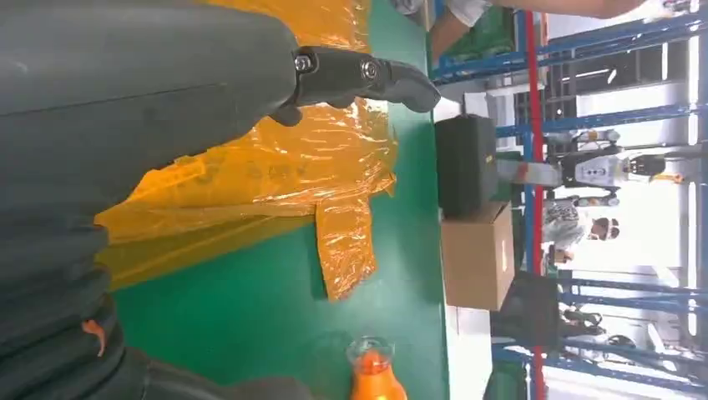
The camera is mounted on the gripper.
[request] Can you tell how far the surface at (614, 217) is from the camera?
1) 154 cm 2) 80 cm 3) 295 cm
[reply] 3
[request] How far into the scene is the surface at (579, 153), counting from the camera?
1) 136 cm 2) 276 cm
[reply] 2
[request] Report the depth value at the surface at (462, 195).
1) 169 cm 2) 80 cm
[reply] 2
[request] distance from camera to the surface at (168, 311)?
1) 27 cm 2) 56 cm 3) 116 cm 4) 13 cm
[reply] 1
